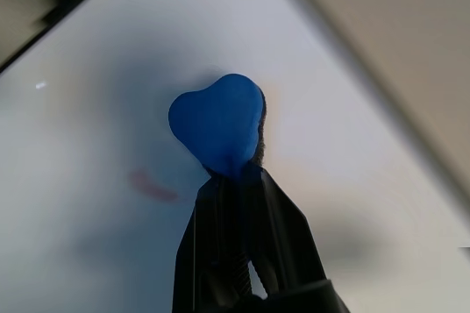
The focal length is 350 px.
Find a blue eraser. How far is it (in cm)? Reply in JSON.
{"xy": [216, 120], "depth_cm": 13.8}
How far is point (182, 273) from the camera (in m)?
0.09
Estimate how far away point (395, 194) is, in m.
0.17
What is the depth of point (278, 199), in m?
0.10
